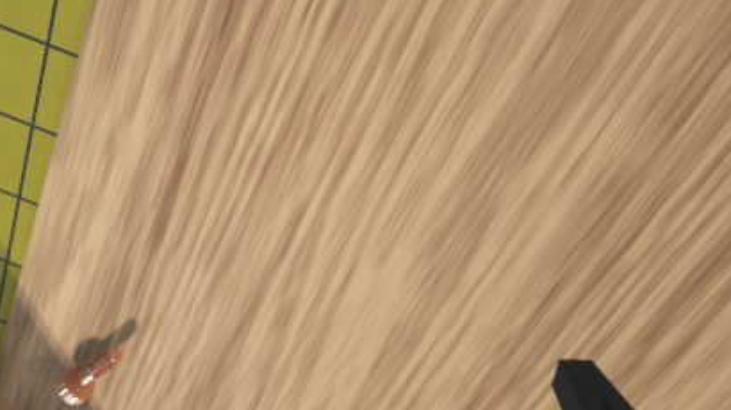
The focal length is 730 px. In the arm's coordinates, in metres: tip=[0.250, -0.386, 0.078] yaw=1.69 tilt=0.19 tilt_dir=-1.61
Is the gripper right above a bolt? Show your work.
Bolt: at (82, 378)
Going straight down, the gripper lands at: (327, 164)
Error right in the picture ~ -0.063 m
Error up in the picture ~ -0.070 m
Picture right, in the arm's axes = (cos(yaw), sin(yaw)) = (cos(1.69), sin(1.69)) = (-0.119, 0.993)
Picture up, in the arm's axes = (-sin(yaw), cos(yaw)) = (-0.993, -0.119)
Move = error right * picture right + error up * picture up = -0.063 * (-0.119, 0.993) + (-0.070) * (-0.993, -0.119) = (0.077, -0.054) m
Target = tip + move = (0.250, -0.386) + (0.077, -0.054) = (0.327, -0.440) m
Distance to move = sqrt(0.077**2 + (-0.054)**2) = 0.094 m
Lined up (within 0.02 m)? 0.094 >= 0.02, so no
